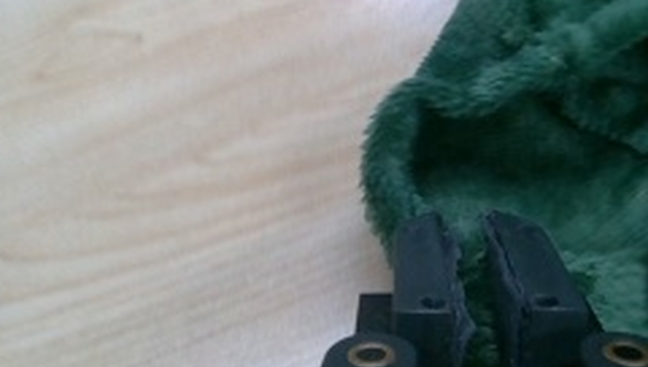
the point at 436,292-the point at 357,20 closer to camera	The point at 436,292
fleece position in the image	643,176
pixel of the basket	No basket visible
